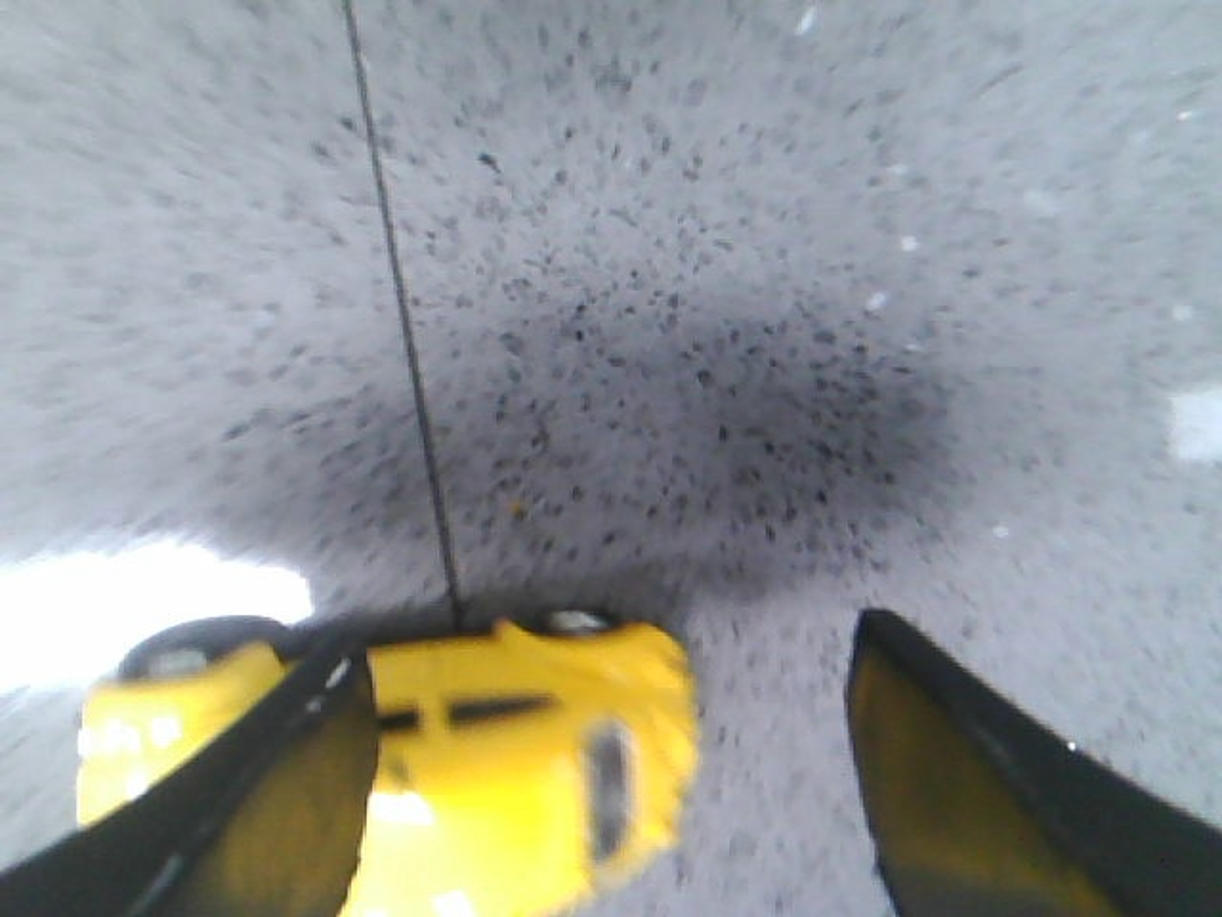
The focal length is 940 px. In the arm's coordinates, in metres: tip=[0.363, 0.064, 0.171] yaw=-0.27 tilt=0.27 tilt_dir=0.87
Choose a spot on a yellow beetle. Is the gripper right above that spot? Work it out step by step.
Yellow beetle: at (537, 759)
Spot straight below the gripper: (588, 569)
Error right in the picture ≈ -0.011 m
Error up in the picture ≈ -0.020 m
Picture right, in the arm's axes = (cos(yaw), sin(yaw)) = (cos(-0.27), sin(-0.27)) = (0.964, -0.267)
Picture up, in the arm's axes = (-sin(yaw), cos(yaw)) = (0.267, 0.964)
Move = error right · picture right + error up · picture up = -0.011 · (0.964, -0.267) + (-0.020) · (0.267, 0.964) = (-0.016, -0.016) m
New position = tip + move = (0.363, 0.064) + (-0.016, -0.016) = (0.347, 0.048) m
Length of the move = √((-0.016)² + (-0.016)²) = 0.023 m
Lined up (within 0.02 m)? 0.023 ≥ 0.02, so no
